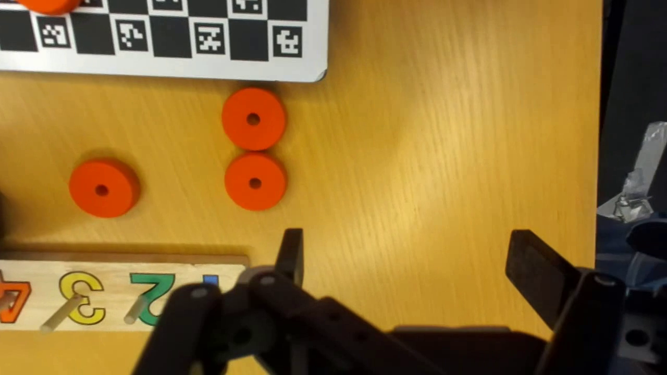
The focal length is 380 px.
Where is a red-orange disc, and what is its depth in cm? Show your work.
Position in the image: (256, 175)
Endpoints: (228, 165), (281, 197)
Size in pixels = √((281 − 228)² + (197 − 165)²) = 62 px
Physical size ≈ 3.6 cm
Depth = focal length × physical size ÷ size in pixels = 380 × 3.6 ÷ 62 = 22.1 cm
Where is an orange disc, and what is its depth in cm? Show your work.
Position in the image: (253, 111)
Endpoints: (222, 119), (285, 119)
Size in pixels = 285 − 222 = 63 px
Physical size ≈ 3.6 cm
Depth = focal length × physical size ÷ size in pixels = 380 × 3.6 ÷ 63 = 21.7 cm
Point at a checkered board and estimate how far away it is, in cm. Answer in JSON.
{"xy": [225, 39], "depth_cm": 19.7}
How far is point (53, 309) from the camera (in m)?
0.249
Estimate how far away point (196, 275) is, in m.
0.247
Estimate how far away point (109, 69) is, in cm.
20.2
